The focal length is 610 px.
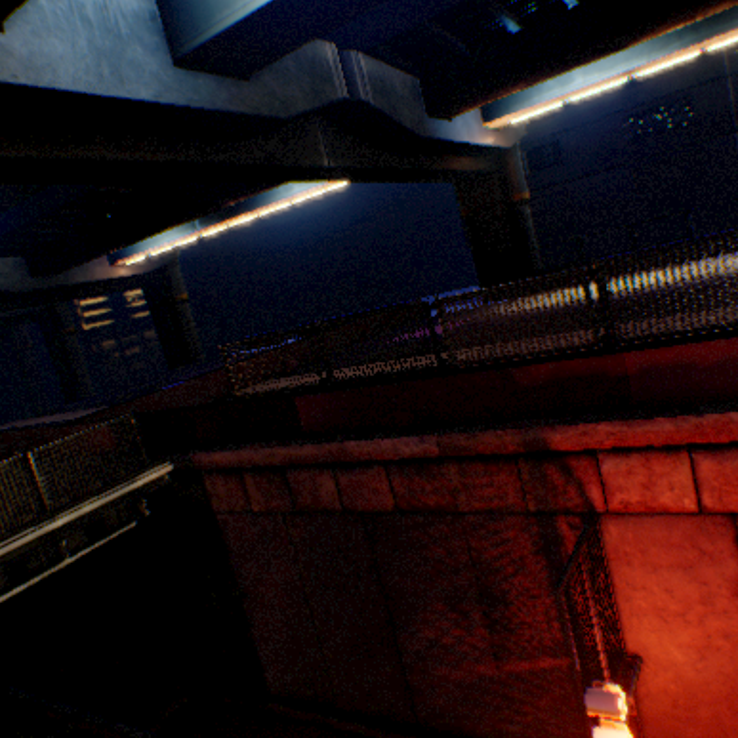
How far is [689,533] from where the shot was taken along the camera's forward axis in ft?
27.9

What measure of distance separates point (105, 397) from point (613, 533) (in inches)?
1198

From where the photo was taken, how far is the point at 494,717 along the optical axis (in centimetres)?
1109

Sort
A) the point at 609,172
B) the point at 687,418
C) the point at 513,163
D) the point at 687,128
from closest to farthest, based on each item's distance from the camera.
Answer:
the point at 687,418
the point at 513,163
the point at 687,128
the point at 609,172

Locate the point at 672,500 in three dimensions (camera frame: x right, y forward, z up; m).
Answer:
(4.18, 8.47, -1.82)

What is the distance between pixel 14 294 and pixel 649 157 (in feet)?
124

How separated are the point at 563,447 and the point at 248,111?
9.72m

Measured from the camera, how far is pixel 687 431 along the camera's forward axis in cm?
799

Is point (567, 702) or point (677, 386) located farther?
point (567, 702)

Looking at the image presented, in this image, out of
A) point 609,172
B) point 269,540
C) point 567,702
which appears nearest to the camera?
point 567,702

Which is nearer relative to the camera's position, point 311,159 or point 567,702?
point 567,702

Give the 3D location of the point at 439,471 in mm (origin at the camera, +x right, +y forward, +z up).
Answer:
(1185, 10307, -1737)

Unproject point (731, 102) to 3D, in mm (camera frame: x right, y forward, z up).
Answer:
(19914, 33660, 14682)

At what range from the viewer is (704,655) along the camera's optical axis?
348 inches

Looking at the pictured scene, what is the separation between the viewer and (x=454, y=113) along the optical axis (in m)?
21.8

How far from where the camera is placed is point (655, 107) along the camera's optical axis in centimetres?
3557

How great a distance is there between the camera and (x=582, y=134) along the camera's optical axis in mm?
37762

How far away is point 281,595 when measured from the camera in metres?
13.2

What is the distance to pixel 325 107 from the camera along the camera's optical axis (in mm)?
16224

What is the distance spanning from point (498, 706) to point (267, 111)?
515 inches

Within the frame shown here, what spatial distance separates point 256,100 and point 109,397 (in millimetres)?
23728

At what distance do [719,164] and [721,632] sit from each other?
3355 cm

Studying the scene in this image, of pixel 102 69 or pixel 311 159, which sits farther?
pixel 311 159
